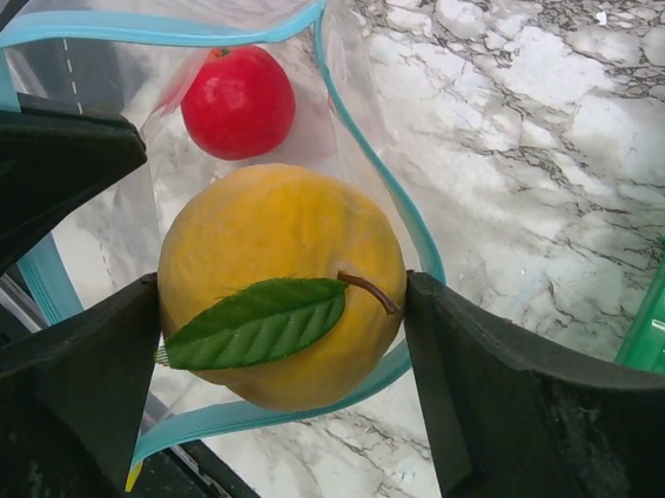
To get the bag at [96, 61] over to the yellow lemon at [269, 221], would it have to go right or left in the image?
right
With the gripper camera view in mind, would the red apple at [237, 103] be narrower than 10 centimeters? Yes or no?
Yes
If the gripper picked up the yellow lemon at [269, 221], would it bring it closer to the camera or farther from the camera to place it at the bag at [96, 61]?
farther
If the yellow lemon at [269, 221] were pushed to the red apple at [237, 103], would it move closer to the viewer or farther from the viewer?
farther
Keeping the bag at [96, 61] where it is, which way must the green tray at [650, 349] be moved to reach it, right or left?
left
